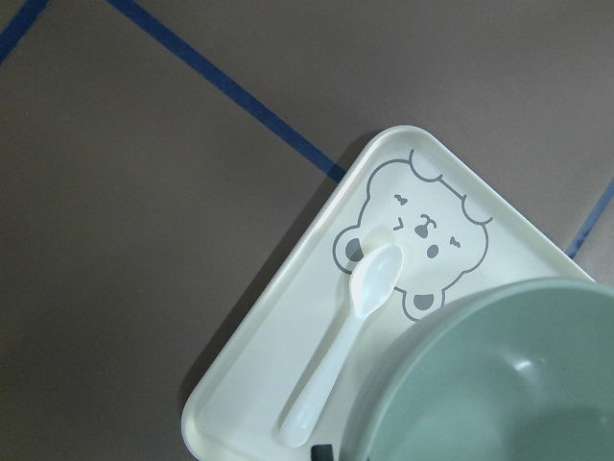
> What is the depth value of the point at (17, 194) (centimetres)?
Around 26.0 centimetres.
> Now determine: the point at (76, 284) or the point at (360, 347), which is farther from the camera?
The point at (360, 347).
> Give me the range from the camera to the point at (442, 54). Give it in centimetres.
Around 31.5 centimetres.
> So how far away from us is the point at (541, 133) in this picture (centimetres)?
Around 34.4 centimetres.
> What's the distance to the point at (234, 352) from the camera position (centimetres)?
Around 29.6 centimetres.
